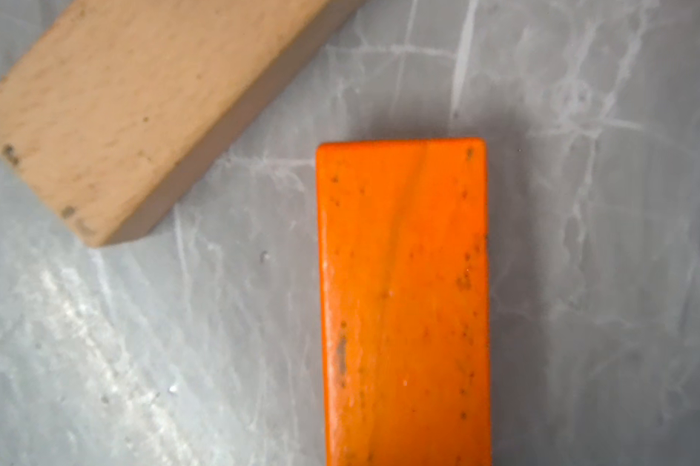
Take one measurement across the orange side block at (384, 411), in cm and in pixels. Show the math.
Real size: about 2.9 cm
Endpoints: (325, 413), (489, 409)
Size in the image = sqrt((489 - 325)^2 + (413 - 409)^2) = 164 px
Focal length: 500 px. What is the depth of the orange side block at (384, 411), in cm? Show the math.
Depth = focal length * real size / size in the image = 500 * 2.9 / 164 = 8.8 cm
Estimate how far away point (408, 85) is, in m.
0.098
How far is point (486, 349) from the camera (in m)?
0.087
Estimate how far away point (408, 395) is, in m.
0.087
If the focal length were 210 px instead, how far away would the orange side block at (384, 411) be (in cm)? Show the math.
Depth = focal length * real size / size in the image = 210 * 2.9 / 164 = 3.7 cm
